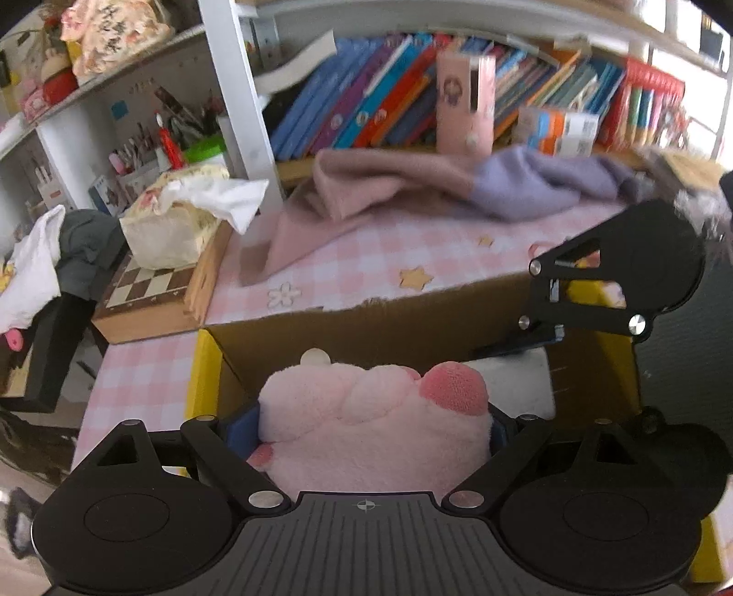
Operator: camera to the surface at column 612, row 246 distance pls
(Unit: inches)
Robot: About 4.2 in from the camera.
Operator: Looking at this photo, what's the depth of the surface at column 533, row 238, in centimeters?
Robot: It's 37.7 cm away.
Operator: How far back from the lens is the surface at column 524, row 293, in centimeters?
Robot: Depth: 18.9 cm.
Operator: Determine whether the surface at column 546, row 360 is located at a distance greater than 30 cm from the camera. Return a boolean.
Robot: false
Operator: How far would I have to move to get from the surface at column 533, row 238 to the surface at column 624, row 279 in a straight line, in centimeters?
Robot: 30.5 cm
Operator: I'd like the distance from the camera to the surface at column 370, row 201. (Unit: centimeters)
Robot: I'd estimate 38.3 cm.
